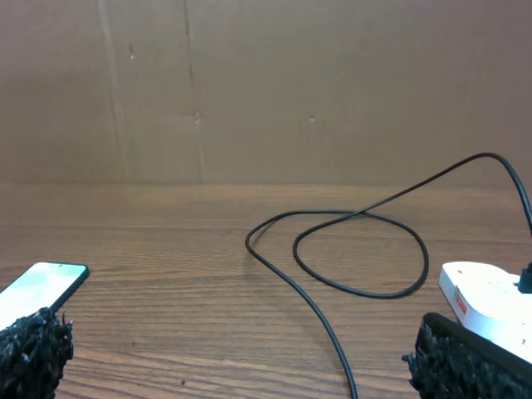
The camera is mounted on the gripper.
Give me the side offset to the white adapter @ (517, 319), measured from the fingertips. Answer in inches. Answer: Maybe 8.0 in right.
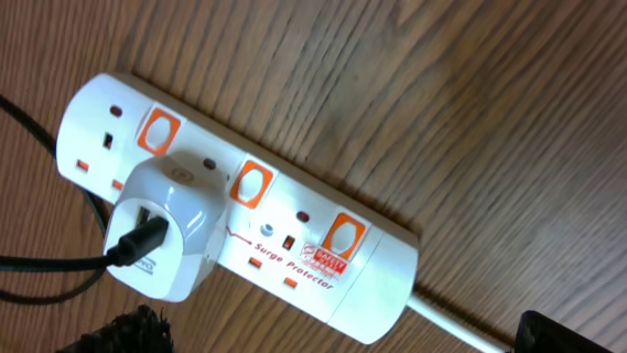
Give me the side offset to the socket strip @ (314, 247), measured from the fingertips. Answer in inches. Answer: Maybe 0.6 in left.
